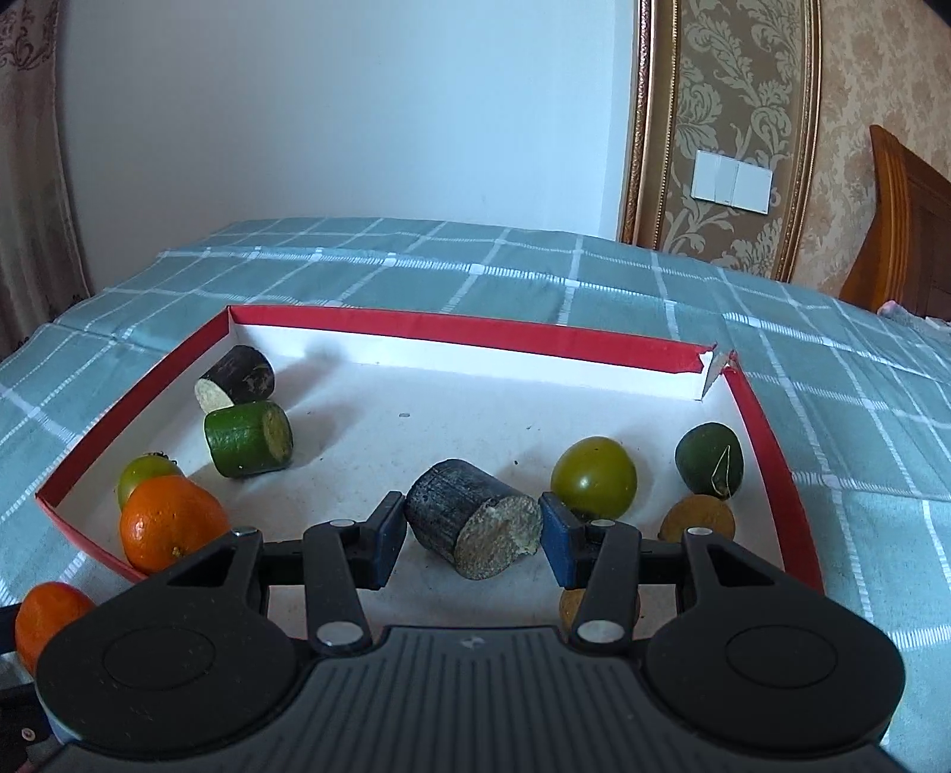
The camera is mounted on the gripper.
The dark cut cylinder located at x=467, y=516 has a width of 0.03 m.
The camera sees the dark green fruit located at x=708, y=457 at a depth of 0.17 m.
